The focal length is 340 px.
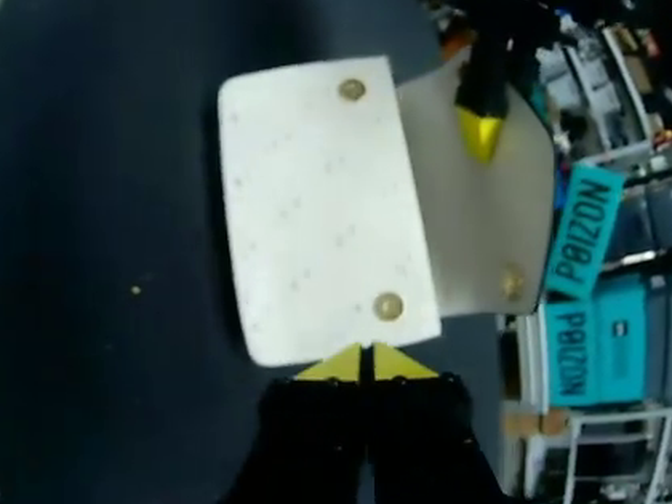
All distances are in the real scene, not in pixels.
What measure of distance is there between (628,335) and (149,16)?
115.0cm

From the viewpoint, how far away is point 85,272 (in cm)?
17.4

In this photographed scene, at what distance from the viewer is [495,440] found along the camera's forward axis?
20.28 inches

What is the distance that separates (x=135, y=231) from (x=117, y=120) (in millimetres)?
81

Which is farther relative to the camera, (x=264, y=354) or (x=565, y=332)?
(x=565, y=332)

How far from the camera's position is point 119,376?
0.179 m

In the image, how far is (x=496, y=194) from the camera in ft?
0.662

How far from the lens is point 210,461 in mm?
208

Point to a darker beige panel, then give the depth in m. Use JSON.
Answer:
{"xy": [517, 220], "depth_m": 0.191}

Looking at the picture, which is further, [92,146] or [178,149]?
[178,149]

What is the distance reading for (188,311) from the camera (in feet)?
0.725

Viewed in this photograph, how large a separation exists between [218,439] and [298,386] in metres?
0.193

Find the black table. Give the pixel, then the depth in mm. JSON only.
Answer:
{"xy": [77, 140], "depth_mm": 173}

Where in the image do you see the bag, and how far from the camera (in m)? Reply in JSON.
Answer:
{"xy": [317, 204], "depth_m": 0.216}

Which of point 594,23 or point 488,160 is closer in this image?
point 594,23

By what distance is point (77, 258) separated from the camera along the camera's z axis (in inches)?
6.73

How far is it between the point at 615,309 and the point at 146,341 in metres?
1.011

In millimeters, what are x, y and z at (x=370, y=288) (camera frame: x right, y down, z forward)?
(21, 23, 213)

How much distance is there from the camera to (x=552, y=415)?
2.718 ft

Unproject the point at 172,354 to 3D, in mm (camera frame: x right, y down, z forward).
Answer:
(-113, 72, 208)
